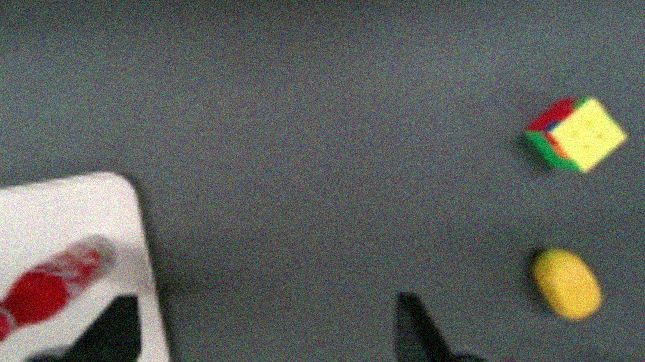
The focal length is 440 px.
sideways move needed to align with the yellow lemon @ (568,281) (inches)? 12.1 inches to the right
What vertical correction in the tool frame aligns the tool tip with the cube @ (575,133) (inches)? 1.5 inches up
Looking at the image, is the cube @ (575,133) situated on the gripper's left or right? right
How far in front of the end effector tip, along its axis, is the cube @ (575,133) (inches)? 11.6 inches
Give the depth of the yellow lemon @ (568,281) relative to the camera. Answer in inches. 18.3 inches
